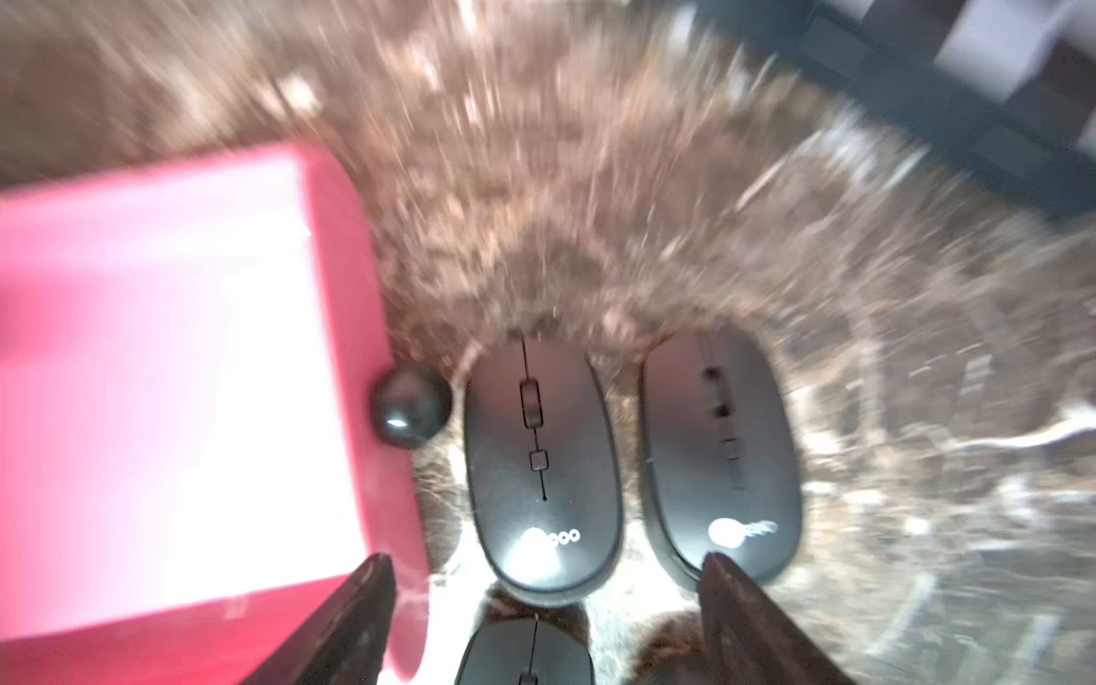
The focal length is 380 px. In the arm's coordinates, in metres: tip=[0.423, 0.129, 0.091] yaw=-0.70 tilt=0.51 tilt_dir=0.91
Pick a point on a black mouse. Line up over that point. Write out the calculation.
Black mouse: pixel (538, 436)
Going straight down, the gripper lands at: (547, 510)
Offset right in the picture ≈ -0.003 m
Offset up in the picture ≈ 0.024 m
Picture right, in the arm's axes = (cos(yaw), sin(yaw)) = (cos(-0.70), sin(-0.70)) = (0.765, -0.644)
Picture up, in the arm's axes = (-sin(yaw), cos(yaw)) = (0.644, 0.765)
Move = offset right × picture right + offset up × picture up = -0.003 × (0.765, -0.644) + 0.024 × (0.644, 0.765) = (0.013, 0.020) m
Target = tip + move = (0.423, 0.129) + (0.013, 0.020) = (0.436, 0.149) m
Distance to move = √(0.013² + 0.020²) = 0.024 m
Lined up before the move (within 0.02 m)? 0.024 ≥ 0.02, so no
